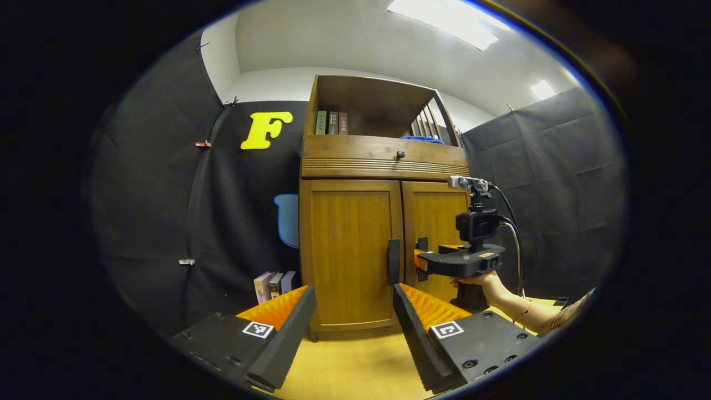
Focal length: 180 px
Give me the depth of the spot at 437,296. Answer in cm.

47.3 centimeters.

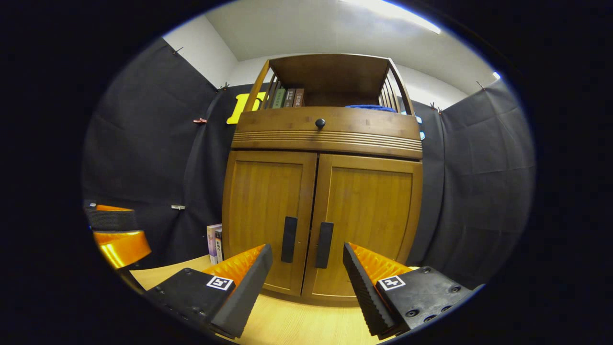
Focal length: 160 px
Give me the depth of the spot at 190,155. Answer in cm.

82.4 centimeters.

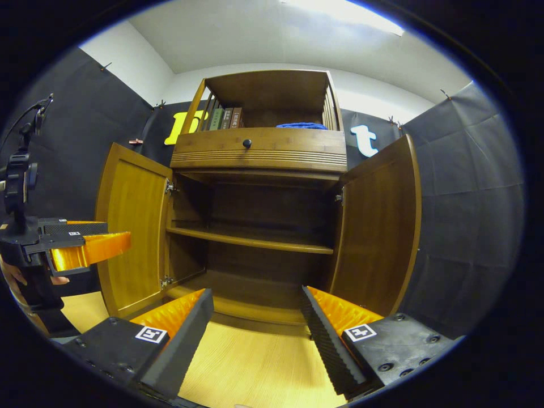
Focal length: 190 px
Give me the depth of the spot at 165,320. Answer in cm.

7.5 centimeters.

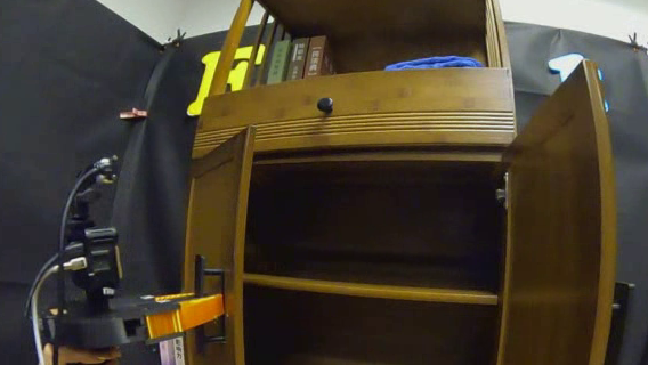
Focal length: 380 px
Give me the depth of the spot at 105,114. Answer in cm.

113.0 centimeters.

